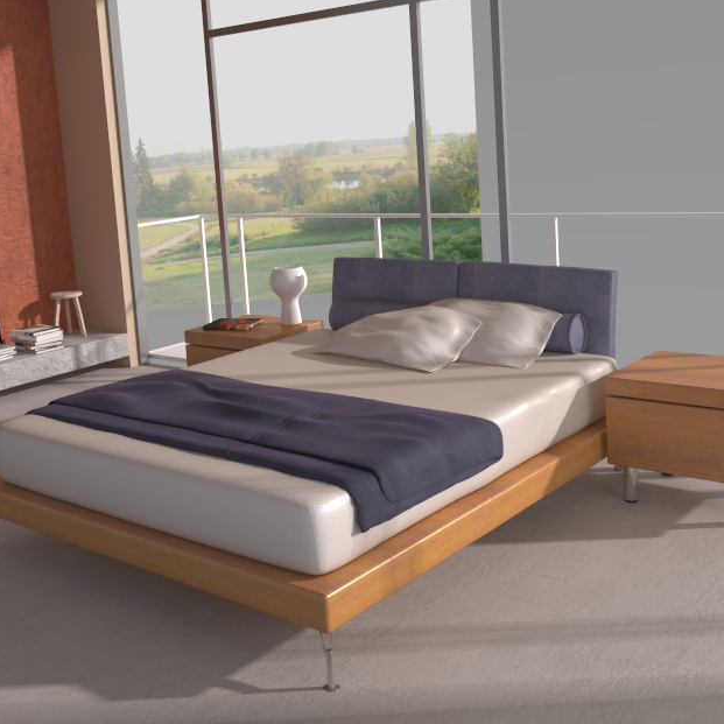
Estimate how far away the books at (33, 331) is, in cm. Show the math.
Edge pixels: (9, 335), (63, 330)
Real size ≈ 39.3 cm
Size in pixels = √((63 - 9)² + (335 - 330)²) = 54 px
Focal length ≈ 1030 px
Depth = focal length · real size / size in pixels = 1030 · 39.3 / 54 = 749.6 cm
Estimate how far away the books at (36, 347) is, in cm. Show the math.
Edge pixels: (16, 348), (63, 345)
Real size ≈ 34.7 cm
Size in pixels = √((63 - 16)² + (348 - 345)²) = 47 px
Depth = focal length · real size / size in pixels = 1030 · 34.7 / 47 = 760.4 cm
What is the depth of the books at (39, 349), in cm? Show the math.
Edge pixels: (15, 350), (64, 348)
Real size ≈ 35.5 cm
Size in pixels = √((64 - 15)² + (350 - 348)²) = 49 px
Depth = focal length · real size / size in pixels = 1030 · 35.5 / 49 = 746.2 cm
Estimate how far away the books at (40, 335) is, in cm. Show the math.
Edge pixels: (10, 338), (63, 336)
Real size ≈ 39.0 cm
Size in pixels = √((63 - 10)² + (338 - 336)²) = 53 px
Depth = focal length · real size / size in pixels = 1030 · 39.0 / 53 = 757.9 cm
